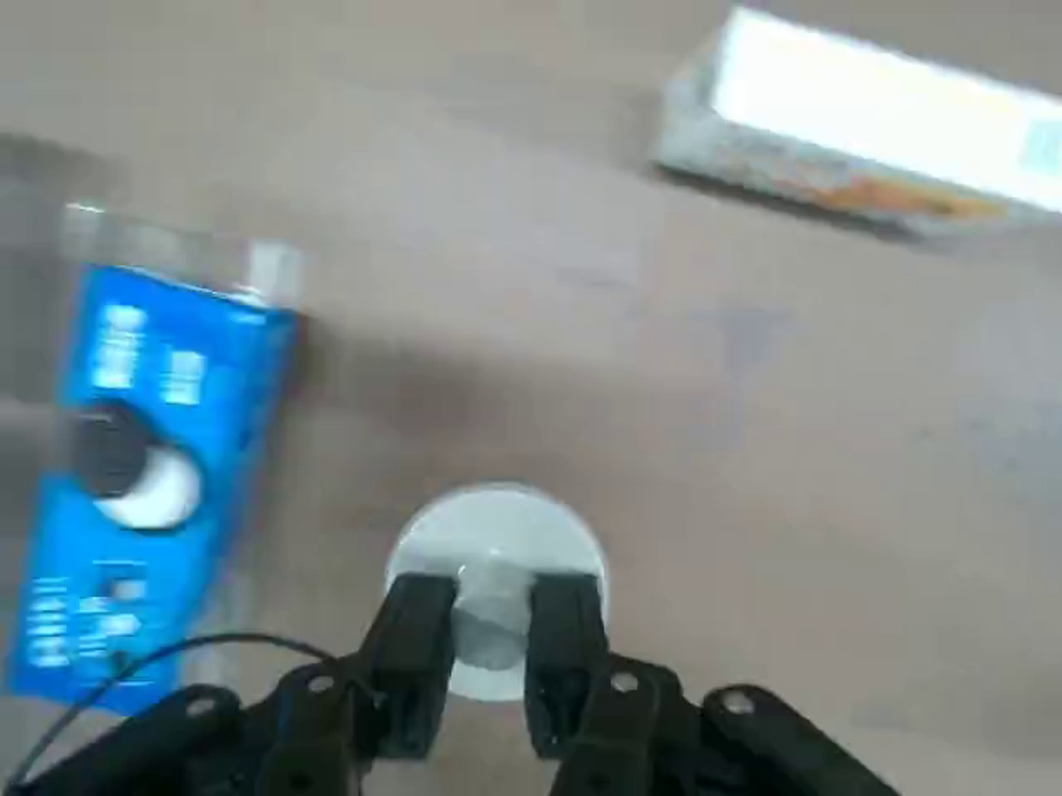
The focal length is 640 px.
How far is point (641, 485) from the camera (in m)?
0.353
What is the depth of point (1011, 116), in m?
0.244
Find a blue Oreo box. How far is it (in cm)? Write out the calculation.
Pixel: (175, 368)
Edge pixels: (107, 677), (192, 288)
Size in pixels = sqrt((192 - 107)^2 + (677 - 288)^2) = 398 px
Real size: about 16.0 cm
Depth = focal length * real size / size in pixels = 640 * 16.0 / 398 = 25.7 cm
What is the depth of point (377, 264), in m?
0.320
